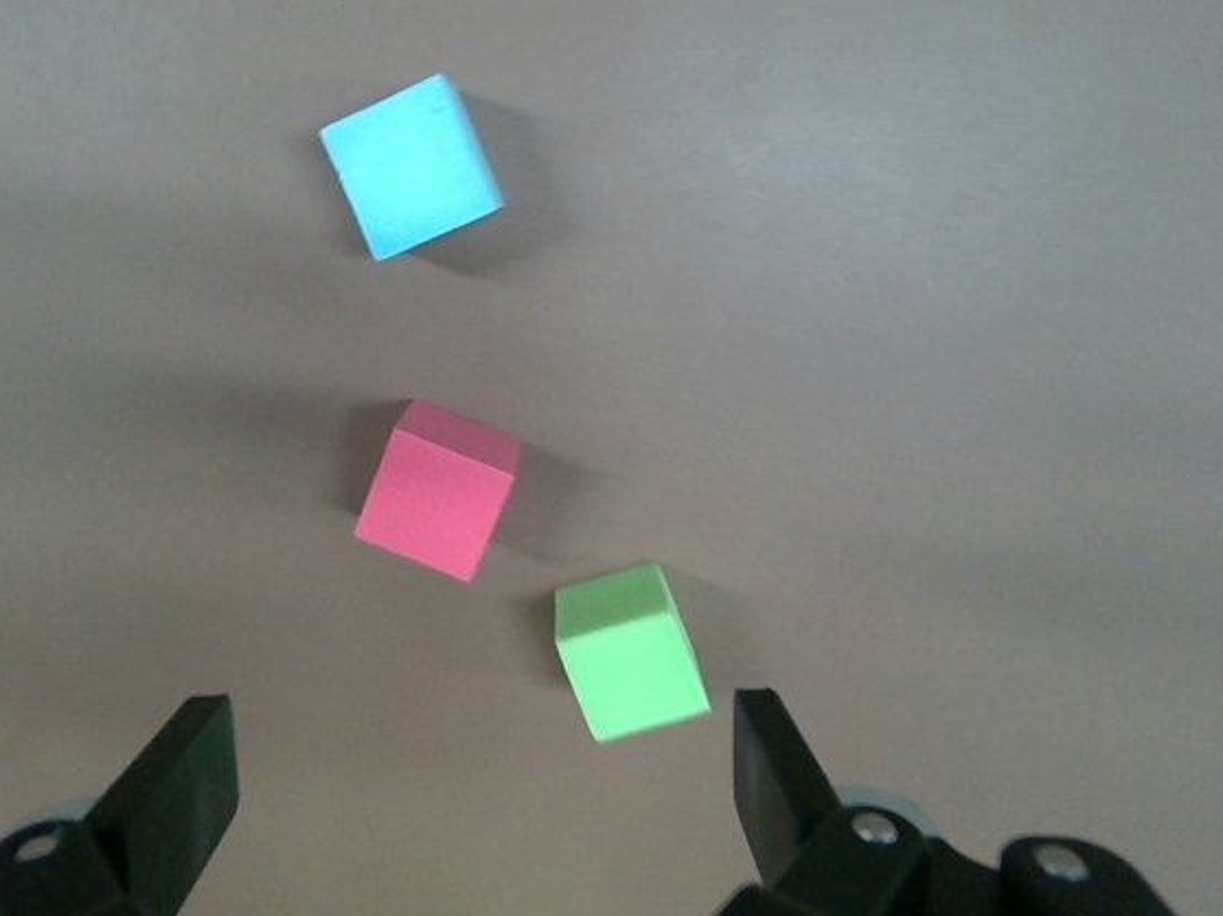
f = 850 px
(1) Grasp planning: width of the green cube? Measure in centimeters.
Solution: ~6.1 centimetres
(2) Point to the red block, then give the depth in centimeters.
Solution: 435,491, 40.0 centimetres
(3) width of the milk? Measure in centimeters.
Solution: No milk in view
